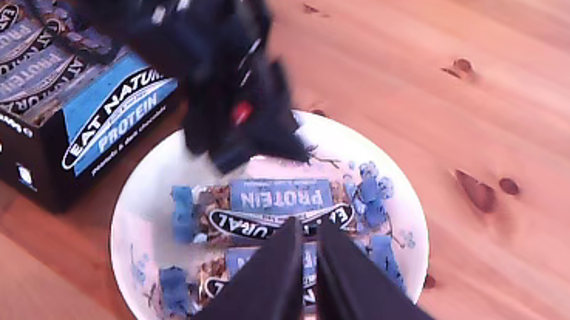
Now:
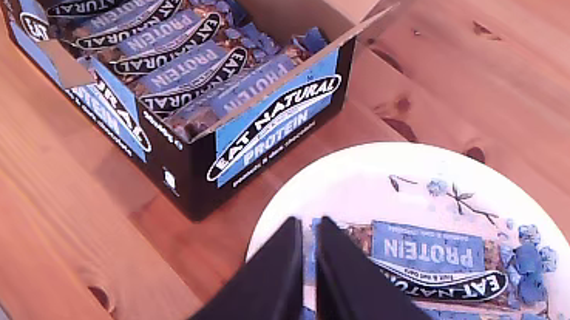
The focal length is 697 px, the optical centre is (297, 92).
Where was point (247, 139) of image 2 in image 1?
[99, 124]
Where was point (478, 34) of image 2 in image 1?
[308, 14]
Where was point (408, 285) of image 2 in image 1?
[267, 229]
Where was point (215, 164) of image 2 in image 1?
[69, 151]
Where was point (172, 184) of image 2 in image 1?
[28, 180]
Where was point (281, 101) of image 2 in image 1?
[128, 83]
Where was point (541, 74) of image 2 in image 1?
[367, 41]
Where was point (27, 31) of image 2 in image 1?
out of view
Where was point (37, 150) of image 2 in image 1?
out of view
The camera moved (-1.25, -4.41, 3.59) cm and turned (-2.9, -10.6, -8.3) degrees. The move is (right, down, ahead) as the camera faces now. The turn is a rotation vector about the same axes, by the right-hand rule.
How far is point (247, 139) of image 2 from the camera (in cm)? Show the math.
Same point in image 1: (99, 124)
Lens distortion: small
Without the rotation = (99, 124) rotated by (2.9, 10.6, 8.3) degrees = (233, 69)
Shift in y = 69 - 139 = -70 px
Pixels from centre = 69 - 92 = -23 px
Depth = (focal length × move down - pixels from centre × move ahead) / shift = (697 × (-4.41) - (-23) × 3.59) / (-70) = (-3073.77 - (-82.57)) / (-70) = -2991.2 / (-70) = 42.7 cm
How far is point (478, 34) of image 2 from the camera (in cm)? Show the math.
Same point in image 1: (308, 14)
Lens distortion: small
Without the rotation = (308, 14) rotated by (2.9, 10.6, 8.3) degrees = (453, -12)
Shift in y = -12 - 34 = -46 px
Pixels from centre = -12 - 92 = -104 px
Depth = (focal length × move down - pixels from centre × move ahead) / shift = (697 × (-4.41) - (-104) × 3.59) / (-46) = (-3073.77 - (-373.36)) / (-46) = -2700.41 / (-46) = 58.7 cm
